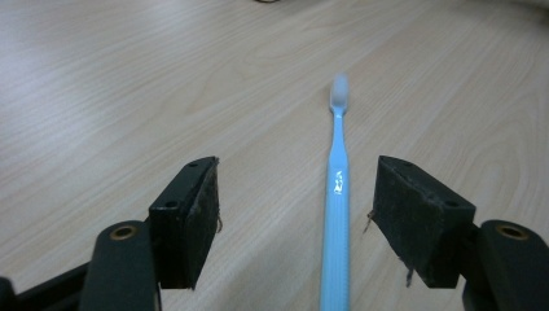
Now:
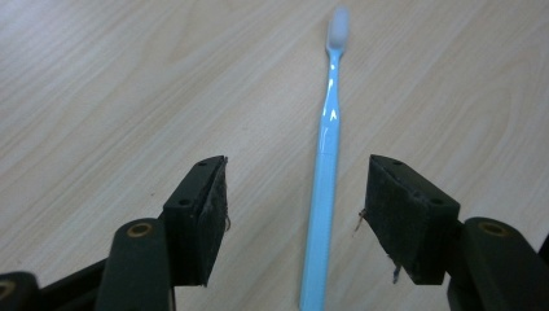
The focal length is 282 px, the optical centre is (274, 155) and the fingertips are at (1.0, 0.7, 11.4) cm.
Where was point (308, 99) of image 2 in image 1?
[316, 147]
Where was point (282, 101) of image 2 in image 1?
[290, 147]
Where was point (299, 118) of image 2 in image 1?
[307, 163]
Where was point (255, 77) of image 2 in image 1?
[264, 127]
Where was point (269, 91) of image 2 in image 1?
[277, 139]
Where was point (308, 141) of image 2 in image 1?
[318, 184]
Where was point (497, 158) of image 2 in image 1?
[521, 207]
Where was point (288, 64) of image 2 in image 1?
[295, 117]
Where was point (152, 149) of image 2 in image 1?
[154, 187]
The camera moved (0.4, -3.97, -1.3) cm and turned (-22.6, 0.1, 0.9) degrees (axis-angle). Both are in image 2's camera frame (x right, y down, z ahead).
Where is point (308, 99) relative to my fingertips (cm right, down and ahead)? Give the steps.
Same point in image 1: (316, 147)
Lens distortion: small
Corrected for the turn = (316, 147) rotated by (22.6, -0.1, -0.9) degrees = (318, 27)
Parallax in y = 27 − 99 = -72 px
Pixels from centre = 27 − 155 = -128 px
Depth = (focal length × move down − pixels from centre × move ahead) / parallax = (282 × (-3.97) − (-128) × (-1.3)) / (-72) = (-1119.54 − 166.4) / (-72) = -1285.94 / (-72) = 17.9 cm
Right of the camera = (x − centre x) × depth / focal length = (308 − 274) × 17.9 / 282 = 2.2 cm
Down from the camera = (y − centre y) × depth / focal length = (99 − 155) × 17.9 / 282 = -3.6 cm
Offset = (right, down, depth) − fingertips = (2.2, -3.6, 17.9) − (1.0, 0.7, 11.4) = (1.2, -4.3, 6.5) cm
Would closing now pinch that exact spot? no
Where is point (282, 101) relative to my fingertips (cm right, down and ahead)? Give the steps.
Same point in image 1: (290, 147)
Lens distortion: small
Corrected for the turn = (290, 147) rotated by (22.6, -0.1, -0.9) degrees = (290, 28)
Parallax in y = 28 − 101 = -73 px
Pixels from centre = 28 − 155 = -127 px
Depth = (focal length × move down − pixels from centre × move ahead) / parallax = (282 × (-3.97) − (-127) × (-1.3)) / (-73) = (-1119.54 − 165.1) / (-73) = -1284.64 / (-73) = 17.6 cm
Right of the camera = (x − centre x) × depth / focal length = (282 − 274) × 17.6 / 282 = 0.5 cm
Down from the camera = (y − centre y) × depth / focal length = (101 − 155) × 17.6 / 282 = -3.4 cm
Offset = (right, down, depth) − fingertips = (0.5, -3.4, 17.6) − (1.0, 0.7, 11.4) = (-0.5, -4.1, 6.2) cm
Would closing now pinch that exact spot? no
